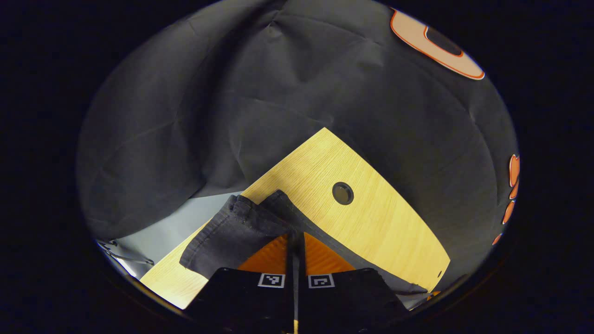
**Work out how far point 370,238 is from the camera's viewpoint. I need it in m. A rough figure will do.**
The range from the camera to point 370,238 is 0.25 metres.

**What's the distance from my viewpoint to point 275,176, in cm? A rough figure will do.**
The distance between the lens and point 275,176 is 26 centimetres.

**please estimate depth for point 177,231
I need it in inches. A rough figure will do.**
Relative to the camera, point 177,231 sits at a depth of 24 inches.

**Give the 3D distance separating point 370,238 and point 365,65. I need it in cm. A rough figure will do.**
In the real scene, point 370,238 and point 365,65 are separated by 45 centimetres, point to point.

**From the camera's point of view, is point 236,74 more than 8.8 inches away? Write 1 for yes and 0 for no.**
1

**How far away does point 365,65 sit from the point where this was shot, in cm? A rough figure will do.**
From where the picture was taken, point 365,65 is about 25 centimetres away.

